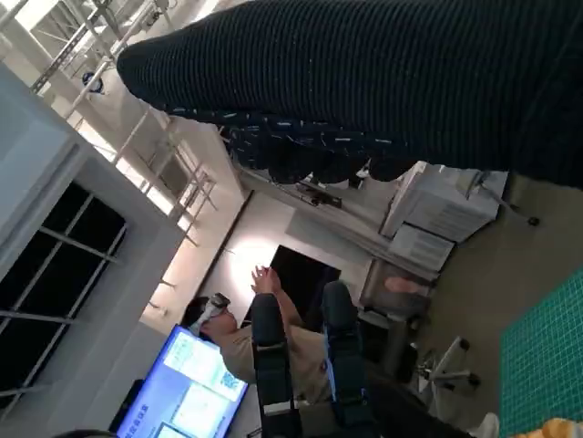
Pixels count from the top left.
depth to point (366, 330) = 2.8 meters
